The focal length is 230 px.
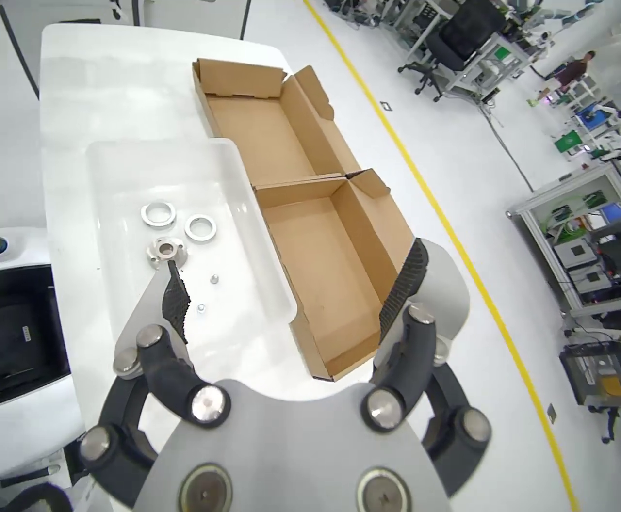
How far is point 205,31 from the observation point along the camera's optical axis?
2.635 ft

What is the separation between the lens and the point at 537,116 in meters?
4.092

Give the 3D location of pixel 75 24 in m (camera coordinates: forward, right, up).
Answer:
(0.455, -0.495, 0.496)

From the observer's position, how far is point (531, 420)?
1471 millimetres

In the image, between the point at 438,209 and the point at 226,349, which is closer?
the point at 226,349

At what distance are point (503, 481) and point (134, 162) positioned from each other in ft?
7.781

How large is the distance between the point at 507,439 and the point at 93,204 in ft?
7.680

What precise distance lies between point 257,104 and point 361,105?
1920 millimetres

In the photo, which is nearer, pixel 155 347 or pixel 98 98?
pixel 155 347

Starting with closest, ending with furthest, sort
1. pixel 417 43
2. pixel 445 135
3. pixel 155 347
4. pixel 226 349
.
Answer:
pixel 155 347 → pixel 226 349 → pixel 445 135 → pixel 417 43

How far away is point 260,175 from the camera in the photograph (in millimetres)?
488

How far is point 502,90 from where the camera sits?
12.675 feet

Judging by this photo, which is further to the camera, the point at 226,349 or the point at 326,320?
the point at 326,320

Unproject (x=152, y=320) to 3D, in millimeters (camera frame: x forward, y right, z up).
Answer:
(85, -54, -27)

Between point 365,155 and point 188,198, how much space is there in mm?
1732

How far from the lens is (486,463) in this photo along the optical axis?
123.4cm

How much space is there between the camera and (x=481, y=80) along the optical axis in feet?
10.288

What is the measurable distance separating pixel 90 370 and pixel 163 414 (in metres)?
0.106

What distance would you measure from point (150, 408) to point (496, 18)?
151.22 inches

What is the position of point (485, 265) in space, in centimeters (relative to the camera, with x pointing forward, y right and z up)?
(188.9, 159.0, -16.8)

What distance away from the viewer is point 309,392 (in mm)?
363

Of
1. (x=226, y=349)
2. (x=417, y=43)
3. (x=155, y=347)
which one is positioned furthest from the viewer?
(x=417, y=43)

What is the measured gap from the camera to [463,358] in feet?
4.769
